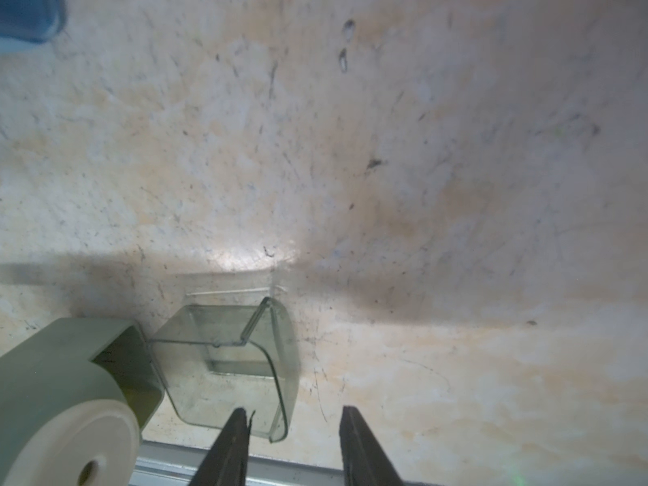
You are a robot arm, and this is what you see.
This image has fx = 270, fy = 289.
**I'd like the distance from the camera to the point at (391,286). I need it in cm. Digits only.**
11

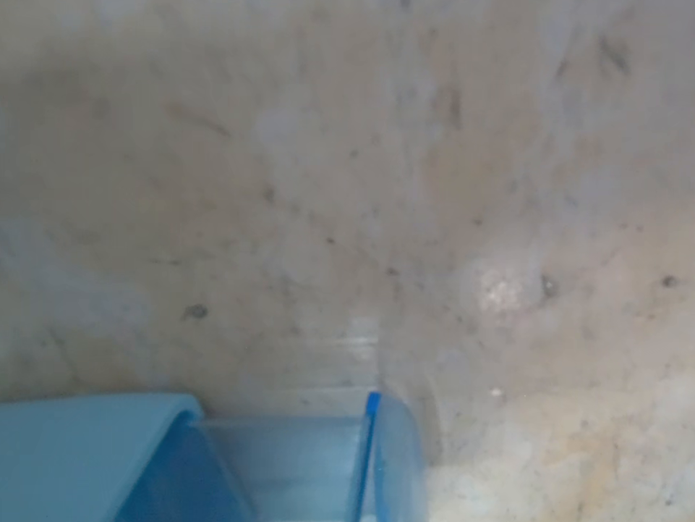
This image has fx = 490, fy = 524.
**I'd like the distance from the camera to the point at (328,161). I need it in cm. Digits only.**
7

